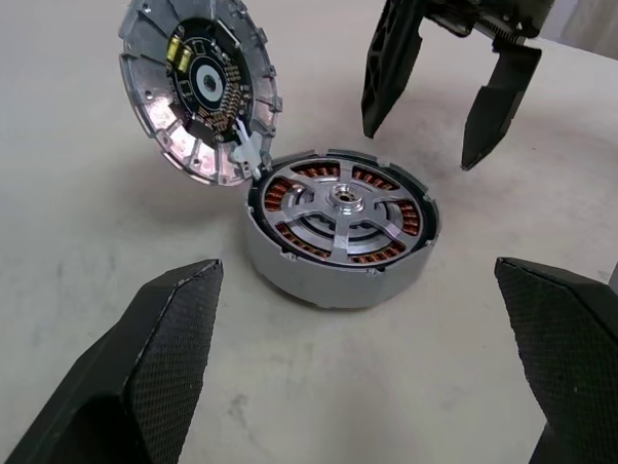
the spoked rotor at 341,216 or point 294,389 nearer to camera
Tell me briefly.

It's point 294,389.

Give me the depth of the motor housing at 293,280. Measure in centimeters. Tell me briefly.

Depth: 16.6 cm.

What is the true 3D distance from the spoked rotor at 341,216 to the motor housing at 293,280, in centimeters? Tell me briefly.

Just about 3.9 cm.

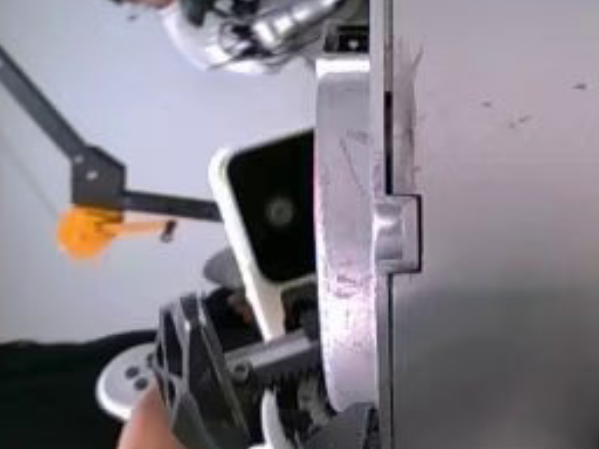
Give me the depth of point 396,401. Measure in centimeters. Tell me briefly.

Depth: 9.5 cm.

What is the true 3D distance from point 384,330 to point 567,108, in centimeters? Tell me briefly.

Just about 2.9 cm.

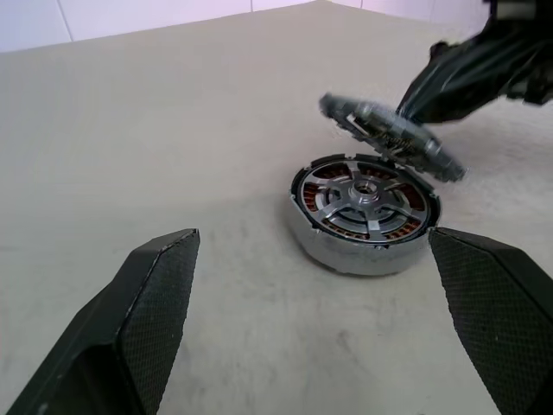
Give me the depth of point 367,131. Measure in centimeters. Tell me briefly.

Depth: 17.1 cm.

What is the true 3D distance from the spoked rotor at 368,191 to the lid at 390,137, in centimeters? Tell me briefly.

Just about 3.6 cm.

